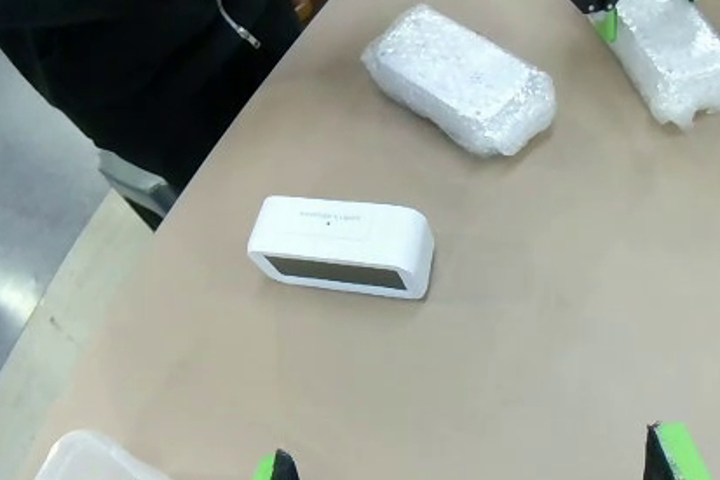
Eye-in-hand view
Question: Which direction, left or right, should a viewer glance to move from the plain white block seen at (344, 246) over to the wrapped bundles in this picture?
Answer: right

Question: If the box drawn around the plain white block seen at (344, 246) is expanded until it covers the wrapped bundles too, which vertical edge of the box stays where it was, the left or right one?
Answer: left

